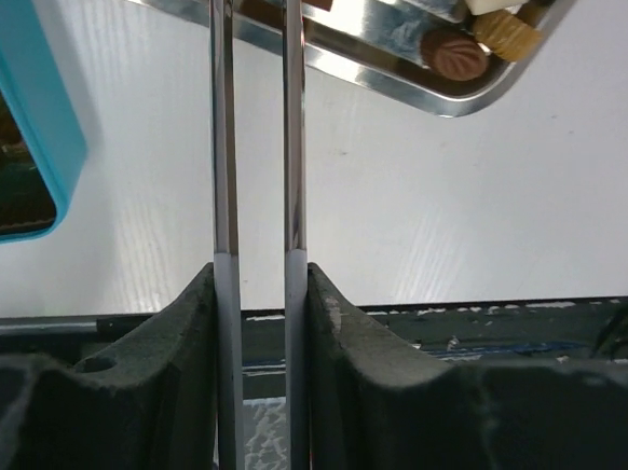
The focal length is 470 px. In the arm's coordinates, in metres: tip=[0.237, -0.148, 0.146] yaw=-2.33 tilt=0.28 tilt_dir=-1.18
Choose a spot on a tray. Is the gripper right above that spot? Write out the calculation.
Tray: pixel (390, 5)
Spot straight below the gripper: (234, 103)
Offset right in the picture ~ 0.081 m
Offset up in the picture ~ 0.050 m
Picture right, in the arm's axes = (cos(yaw), sin(yaw)) = (cos(-2.33), sin(-2.33)) = (-0.688, -0.725)
Picture up, in the arm's axes = (-sin(yaw), cos(yaw)) = (0.725, -0.688)
Move = offset right * picture right + offset up * picture up = 0.081 * (-0.688, -0.725) + 0.050 * (0.725, -0.688) = (-0.019, -0.093) m
New position = tip + move = (0.237, -0.148) + (-0.019, -0.093) = (0.218, -0.241) m
Length of the move = sqrt((-0.019)**2 + (-0.093)**2) = 0.095 m
Lined up (within 0.02 m)? 0.095 >= 0.02, so no
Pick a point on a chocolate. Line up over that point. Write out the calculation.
Chocolate: pixel (453, 54)
Spot straight below the gripper: (234, 103)
Offset right in the picture ~ 0.112 m
Offset up in the picture ~ 0.028 m
Picture right, in the arm's axes = (cos(yaw), sin(yaw)) = (cos(-2.33), sin(-2.33)) = (-0.688, -0.725)
Picture up, in the arm's axes = (-sin(yaw), cos(yaw)) = (0.725, -0.688)
Move = offset right * picture right + offset up * picture up = 0.112 * (-0.688, -0.725) + 0.028 * (0.725, -0.688) = (-0.057, -0.100) m
New position = tip + move = (0.237, -0.148) + (-0.057, -0.100) = (0.180, -0.248) m
Length of the move = sqrt((-0.057)**2 + (-0.100)**2) = 0.115 m
Lined up already (within 0.02 m)? 0.115 >= 0.02, so no
